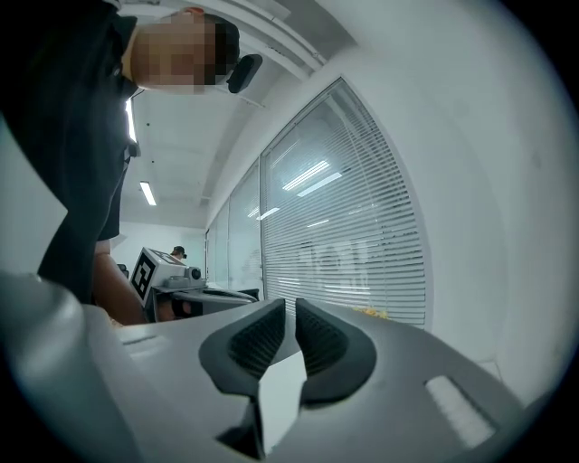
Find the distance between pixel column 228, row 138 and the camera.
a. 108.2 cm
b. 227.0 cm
b

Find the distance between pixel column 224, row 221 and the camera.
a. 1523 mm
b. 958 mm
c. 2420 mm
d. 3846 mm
c

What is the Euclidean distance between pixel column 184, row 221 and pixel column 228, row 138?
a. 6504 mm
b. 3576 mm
b

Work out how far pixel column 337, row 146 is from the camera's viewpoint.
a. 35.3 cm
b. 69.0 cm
b

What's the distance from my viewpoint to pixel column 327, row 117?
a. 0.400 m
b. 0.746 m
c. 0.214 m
b

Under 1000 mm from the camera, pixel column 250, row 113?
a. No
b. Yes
a

